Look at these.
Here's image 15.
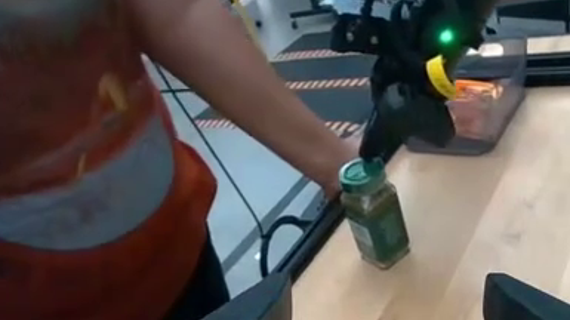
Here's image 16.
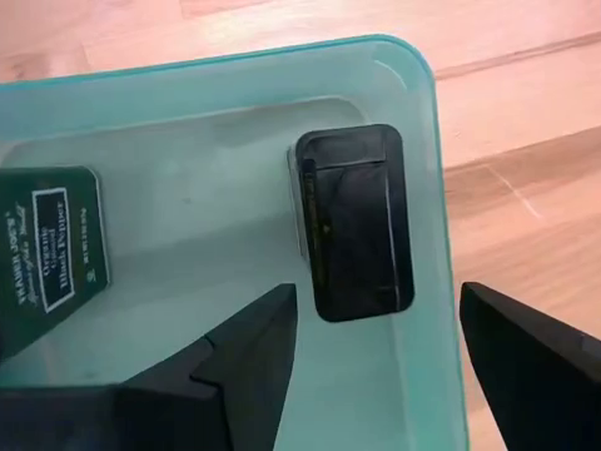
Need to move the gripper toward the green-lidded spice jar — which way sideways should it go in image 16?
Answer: Left.
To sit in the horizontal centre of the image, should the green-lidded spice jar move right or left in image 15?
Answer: Left.
